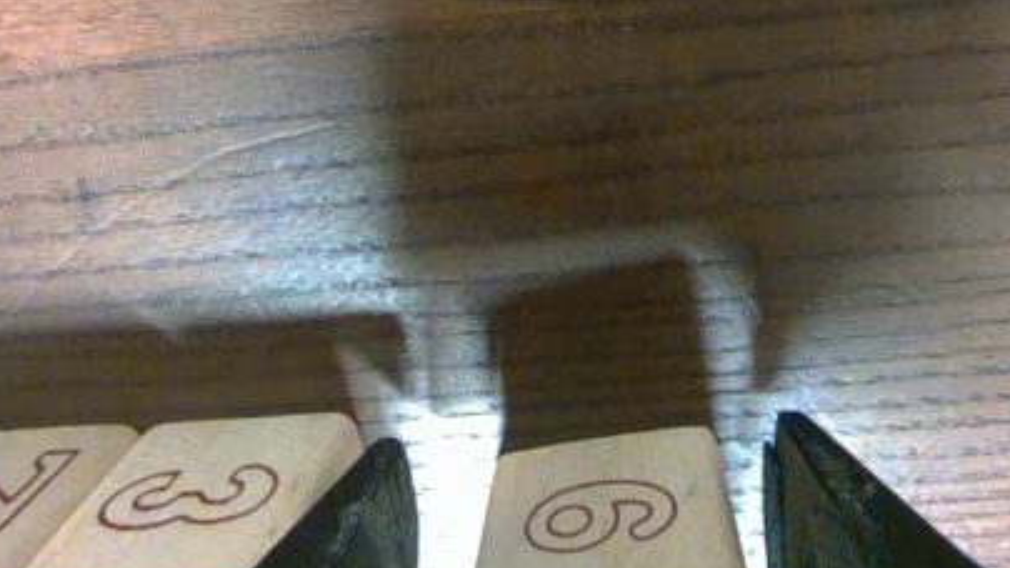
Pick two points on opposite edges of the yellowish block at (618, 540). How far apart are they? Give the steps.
True span ≈ 2.8 cm
Opposite edges: (481, 540), (736, 540)
Apparent span = 736 - 481 = 255 px
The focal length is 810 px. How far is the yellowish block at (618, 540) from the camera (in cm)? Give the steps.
Distance from the camera = focal length * true span / apparent span = 810 * 2.8 / 255 = 8.9 cm
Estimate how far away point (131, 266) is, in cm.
10.3
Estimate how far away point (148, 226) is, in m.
0.10
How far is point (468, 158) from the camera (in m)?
0.10
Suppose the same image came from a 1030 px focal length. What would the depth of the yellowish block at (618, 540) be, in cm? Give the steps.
Distance from the camera = focal length * true span / apparent span = 1030 * 2.8 / 255 = 11.3 cm
